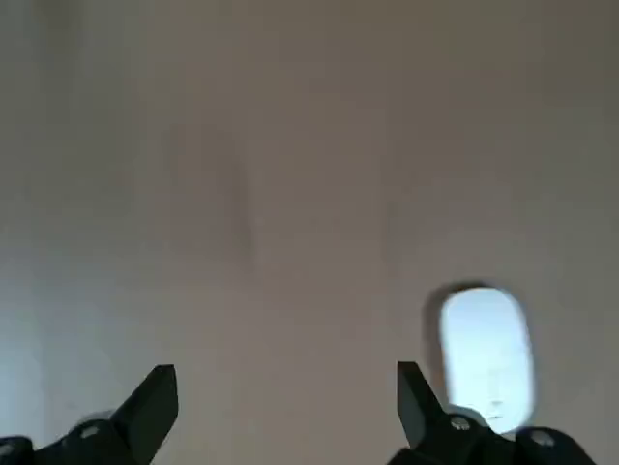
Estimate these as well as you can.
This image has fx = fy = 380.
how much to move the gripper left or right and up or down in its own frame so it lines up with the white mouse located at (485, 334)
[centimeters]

To center the white mouse located at (485, 334) on the tool axis, the gripper moves 13.3cm right and 3.0cm down.

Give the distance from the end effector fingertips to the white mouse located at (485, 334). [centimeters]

The fingertips are 17.4cm from the white mouse located at (485, 334).

